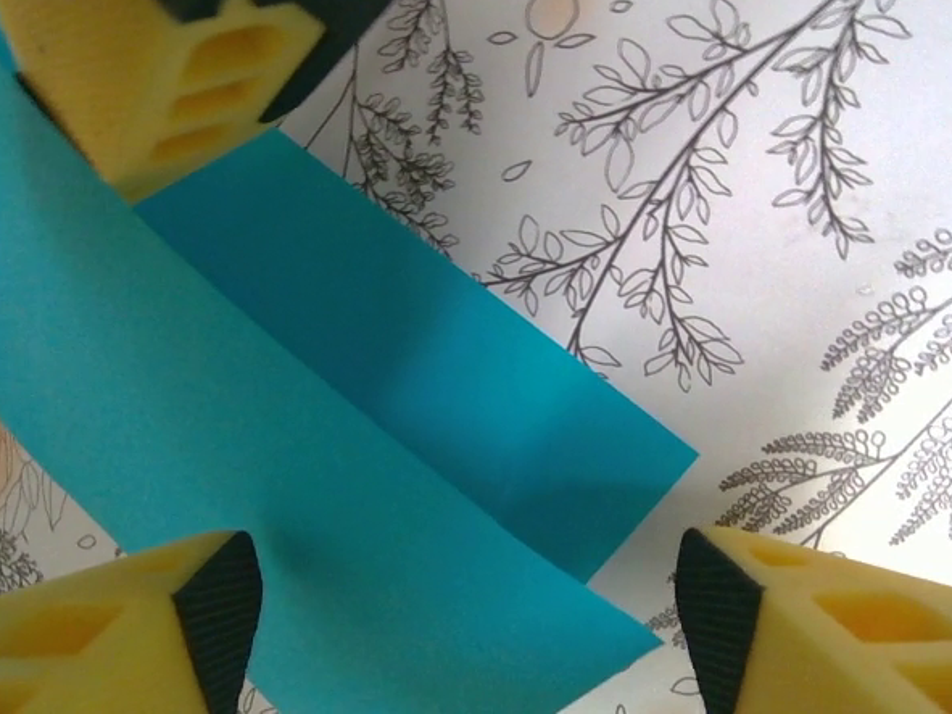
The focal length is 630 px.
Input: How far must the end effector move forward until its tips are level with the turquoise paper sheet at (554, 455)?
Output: 22 mm
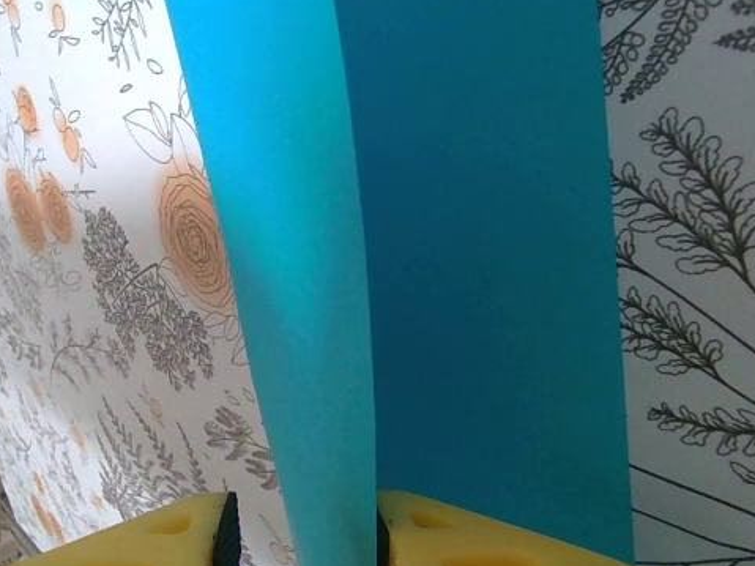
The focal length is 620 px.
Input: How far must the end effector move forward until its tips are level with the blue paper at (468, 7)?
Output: 25 mm
